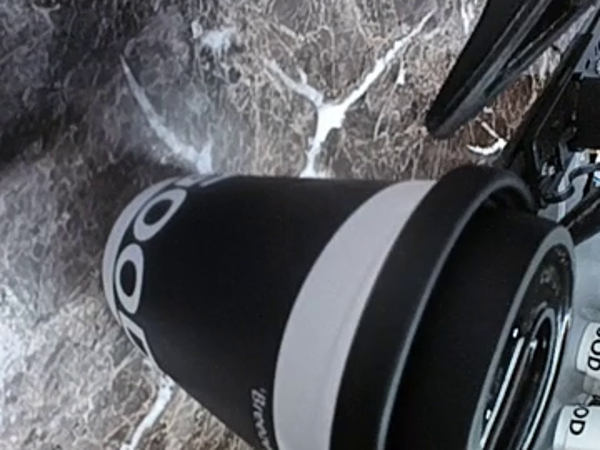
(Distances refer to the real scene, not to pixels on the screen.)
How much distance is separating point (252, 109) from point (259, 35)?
0.03m

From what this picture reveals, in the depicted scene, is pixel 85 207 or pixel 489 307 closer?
pixel 489 307

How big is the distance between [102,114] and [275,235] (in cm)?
8.2

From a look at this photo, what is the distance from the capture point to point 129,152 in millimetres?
176

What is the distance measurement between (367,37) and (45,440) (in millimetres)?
212

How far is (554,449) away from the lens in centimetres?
59.8

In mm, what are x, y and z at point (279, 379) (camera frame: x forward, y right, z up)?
(104, -4, -29)

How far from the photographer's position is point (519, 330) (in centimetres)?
10.3

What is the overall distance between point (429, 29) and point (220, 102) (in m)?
0.14

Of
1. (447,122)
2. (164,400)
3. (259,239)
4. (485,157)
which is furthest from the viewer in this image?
(485,157)

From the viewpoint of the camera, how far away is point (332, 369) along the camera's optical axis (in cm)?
9.4

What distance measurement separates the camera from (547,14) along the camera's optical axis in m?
0.13

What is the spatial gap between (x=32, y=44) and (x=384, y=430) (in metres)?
0.14

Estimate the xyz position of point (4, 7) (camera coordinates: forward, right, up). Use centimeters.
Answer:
(13.7, -8.3, 6.0)

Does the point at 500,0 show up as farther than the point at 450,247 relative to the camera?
Yes

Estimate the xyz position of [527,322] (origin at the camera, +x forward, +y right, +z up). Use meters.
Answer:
(0.107, 0.045, -0.020)

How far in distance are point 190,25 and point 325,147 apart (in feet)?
0.27

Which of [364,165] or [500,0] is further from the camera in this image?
[364,165]

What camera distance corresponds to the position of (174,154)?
189 millimetres

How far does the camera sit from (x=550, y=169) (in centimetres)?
41.6

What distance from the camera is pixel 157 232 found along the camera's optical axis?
0.15m

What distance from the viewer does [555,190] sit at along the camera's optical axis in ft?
1.41

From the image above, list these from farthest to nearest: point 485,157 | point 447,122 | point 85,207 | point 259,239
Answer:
point 485,157 → point 85,207 → point 447,122 → point 259,239
